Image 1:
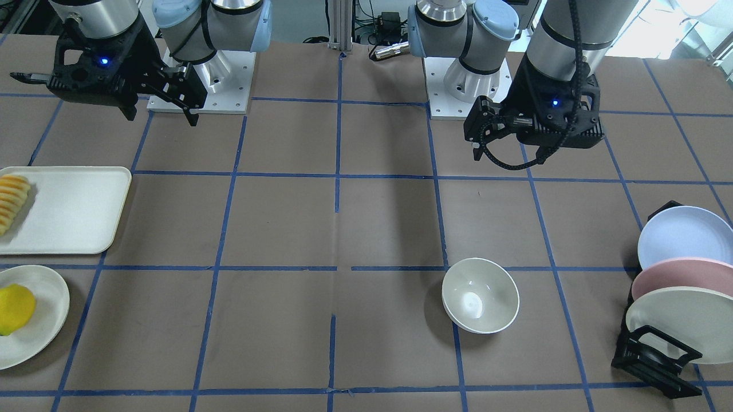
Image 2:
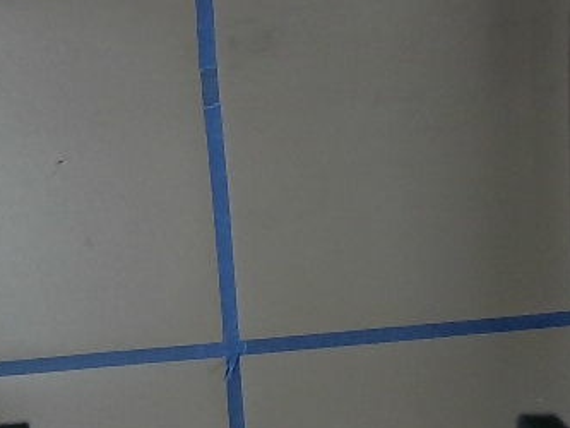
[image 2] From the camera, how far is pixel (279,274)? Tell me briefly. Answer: Pixel (279,274) has a depth from the camera of 50.2 cm.
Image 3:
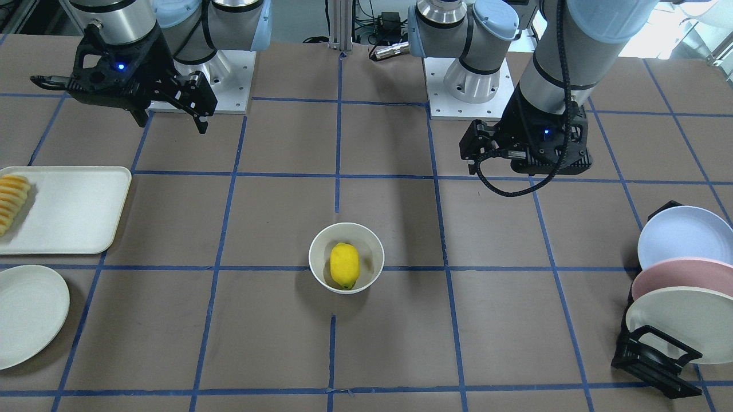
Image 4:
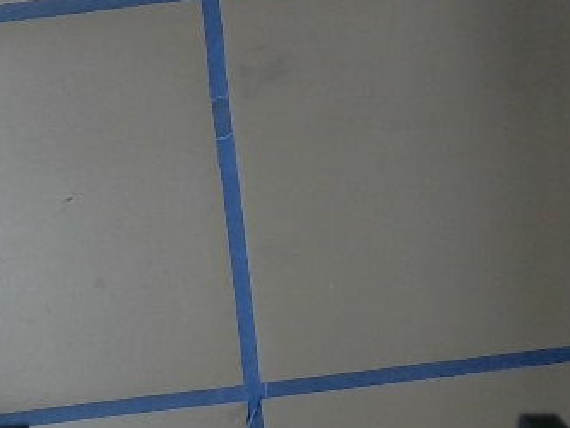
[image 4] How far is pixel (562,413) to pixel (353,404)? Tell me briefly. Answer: The estimated distance from pixel (353,404) to pixel (562,413) is 12.9 cm.
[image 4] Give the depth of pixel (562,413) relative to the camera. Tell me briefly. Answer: The camera sees pixel (562,413) at a depth of 51.6 cm.
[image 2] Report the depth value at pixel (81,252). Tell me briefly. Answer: The z-distance from the camera to pixel (81,252) is 48.3 cm.
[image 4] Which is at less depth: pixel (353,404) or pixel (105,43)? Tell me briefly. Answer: In the comparison between pixel (353,404) and pixel (105,43), the closer to the camera is pixel (105,43).
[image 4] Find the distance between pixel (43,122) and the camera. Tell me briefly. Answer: In camera coordinates, pixel (43,122) has a depth of 44.0 cm.
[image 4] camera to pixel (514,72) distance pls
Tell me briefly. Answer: The estimated depth of pixel (514,72) from the camera is 46.4 cm.
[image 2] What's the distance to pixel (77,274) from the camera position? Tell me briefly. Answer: Looking through the camera, pixel (77,274) is about 48.7 cm away.
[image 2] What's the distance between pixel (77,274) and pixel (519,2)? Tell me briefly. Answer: The vector from pixel (77,274) to pixel (519,2) has a length of 31.0 cm.
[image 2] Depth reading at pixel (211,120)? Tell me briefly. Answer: Pixel (211,120) lies at roughly 46.9 cm from the camera.
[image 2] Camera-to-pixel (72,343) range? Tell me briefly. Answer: Relative to the camera, pixel (72,343) sits at a depth of 49.9 cm.
